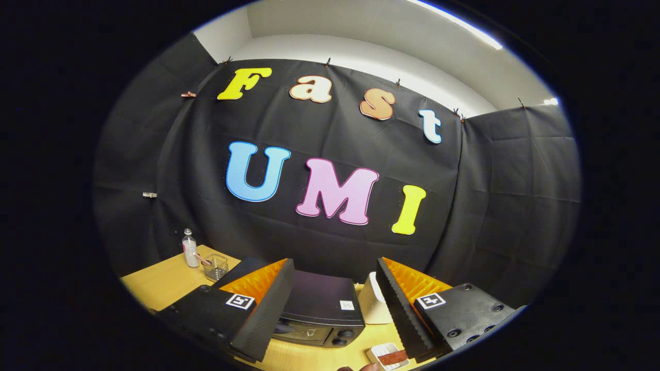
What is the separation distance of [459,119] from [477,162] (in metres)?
0.436

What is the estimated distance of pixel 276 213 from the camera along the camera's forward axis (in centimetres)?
76.3

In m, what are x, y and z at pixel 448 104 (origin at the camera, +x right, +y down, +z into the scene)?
(0.960, -0.853, 1.000)

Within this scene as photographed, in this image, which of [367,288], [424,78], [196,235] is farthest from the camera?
[424,78]

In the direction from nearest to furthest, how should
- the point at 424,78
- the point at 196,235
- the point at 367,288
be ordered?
the point at 367,288 < the point at 196,235 < the point at 424,78

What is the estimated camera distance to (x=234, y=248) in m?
0.722

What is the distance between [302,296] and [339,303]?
8.7 centimetres

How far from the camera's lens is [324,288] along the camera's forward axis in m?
0.369

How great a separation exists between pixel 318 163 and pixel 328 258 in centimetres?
54.2

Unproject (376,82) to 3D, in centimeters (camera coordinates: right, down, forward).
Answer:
(26.7, -82.0, 85.5)

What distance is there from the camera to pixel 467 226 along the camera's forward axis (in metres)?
0.859

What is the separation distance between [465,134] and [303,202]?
1.312 m

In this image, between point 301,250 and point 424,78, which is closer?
point 301,250

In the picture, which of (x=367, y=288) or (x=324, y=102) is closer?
(x=367, y=288)

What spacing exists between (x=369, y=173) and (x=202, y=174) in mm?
875

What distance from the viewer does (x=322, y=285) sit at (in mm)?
386

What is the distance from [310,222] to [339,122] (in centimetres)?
59.0

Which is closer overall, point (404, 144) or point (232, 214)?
point (232, 214)

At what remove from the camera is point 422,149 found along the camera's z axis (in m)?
0.895

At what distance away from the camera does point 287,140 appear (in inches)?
30.26

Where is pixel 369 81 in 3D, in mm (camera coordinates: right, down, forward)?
(223, -817, 845)

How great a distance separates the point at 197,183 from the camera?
0.664 m

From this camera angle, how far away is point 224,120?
69.7cm
